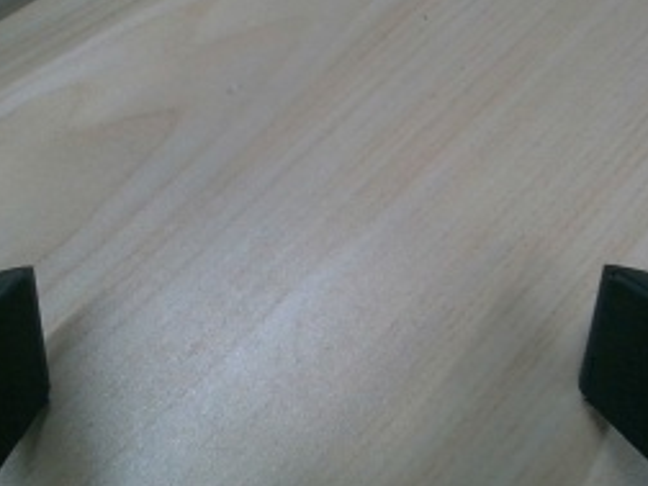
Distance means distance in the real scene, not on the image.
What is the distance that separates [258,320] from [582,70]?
111 millimetres

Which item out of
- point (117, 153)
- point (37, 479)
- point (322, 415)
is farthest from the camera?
point (117, 153)

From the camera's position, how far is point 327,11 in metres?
0.162

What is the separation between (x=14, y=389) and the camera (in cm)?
7.4

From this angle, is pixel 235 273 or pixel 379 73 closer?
pixel 235 273

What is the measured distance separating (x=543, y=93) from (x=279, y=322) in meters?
0.094

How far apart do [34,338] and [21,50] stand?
0.103m

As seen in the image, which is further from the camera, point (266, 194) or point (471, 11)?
point (471, 11)

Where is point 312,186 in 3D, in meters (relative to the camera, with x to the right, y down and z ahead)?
(-0.003, -0.013, 0.131)

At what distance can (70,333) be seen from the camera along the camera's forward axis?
0.355 feet

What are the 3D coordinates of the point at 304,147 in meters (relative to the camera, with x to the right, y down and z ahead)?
(-0.005, -0.023, 0.137)

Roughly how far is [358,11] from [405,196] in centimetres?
6.4

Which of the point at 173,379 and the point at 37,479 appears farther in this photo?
the point at 173,379

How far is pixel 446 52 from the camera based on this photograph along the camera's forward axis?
0.157 meters

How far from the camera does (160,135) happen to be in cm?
13.5

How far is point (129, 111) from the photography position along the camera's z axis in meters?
0.138

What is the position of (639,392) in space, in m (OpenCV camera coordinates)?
(0.043, 0.020, 0.082)

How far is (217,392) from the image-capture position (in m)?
0.105

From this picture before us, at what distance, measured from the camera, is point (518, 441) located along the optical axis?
0.107 metres

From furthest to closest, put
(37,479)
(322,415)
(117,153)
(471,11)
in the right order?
(471,11) > (117,153) > (322,415) > (37,479)

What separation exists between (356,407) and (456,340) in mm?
25

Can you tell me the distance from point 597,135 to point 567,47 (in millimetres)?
31

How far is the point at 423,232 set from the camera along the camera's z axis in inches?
5.02
